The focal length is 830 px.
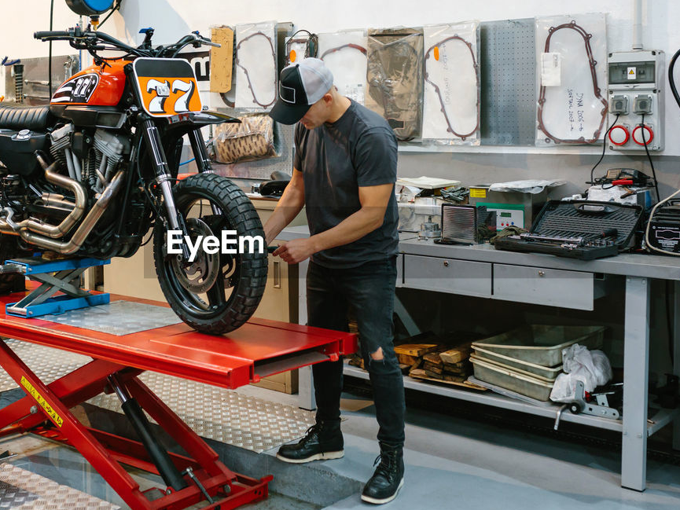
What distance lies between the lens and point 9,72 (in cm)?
612

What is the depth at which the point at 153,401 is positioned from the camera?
313 cm

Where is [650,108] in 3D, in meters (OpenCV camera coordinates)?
(1.28, -0.60, 3.52)

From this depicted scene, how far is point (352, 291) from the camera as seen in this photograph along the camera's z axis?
3088 millimetres

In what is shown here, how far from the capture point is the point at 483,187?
3.72m

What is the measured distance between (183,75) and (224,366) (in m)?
1.10

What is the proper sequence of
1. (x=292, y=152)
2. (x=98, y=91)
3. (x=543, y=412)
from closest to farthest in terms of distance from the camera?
(x=98, y=91), (x=543, y=412), (x=292, y=152)

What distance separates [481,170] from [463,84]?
42 centimetres

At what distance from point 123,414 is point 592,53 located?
2648mm

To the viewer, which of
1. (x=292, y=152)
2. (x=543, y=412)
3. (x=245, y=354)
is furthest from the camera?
(x=292, y=152)

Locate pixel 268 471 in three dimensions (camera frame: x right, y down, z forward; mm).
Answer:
(-286, 861, 3331)

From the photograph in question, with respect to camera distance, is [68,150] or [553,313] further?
[553,313]

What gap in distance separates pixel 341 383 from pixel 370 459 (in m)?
0.33

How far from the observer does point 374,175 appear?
2.89 metres

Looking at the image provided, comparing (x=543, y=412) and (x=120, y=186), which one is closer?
(x=120, y=186)

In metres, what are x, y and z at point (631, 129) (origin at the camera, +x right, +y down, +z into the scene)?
(1.23, -0.53, 3.60)

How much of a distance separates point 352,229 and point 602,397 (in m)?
1.26

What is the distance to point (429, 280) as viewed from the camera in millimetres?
3616

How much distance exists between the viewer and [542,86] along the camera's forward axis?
12.5 feet

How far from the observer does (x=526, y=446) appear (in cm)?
367

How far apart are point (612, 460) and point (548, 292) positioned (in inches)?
31.2

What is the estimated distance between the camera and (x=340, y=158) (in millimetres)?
2995

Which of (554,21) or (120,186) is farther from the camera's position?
(554,21)
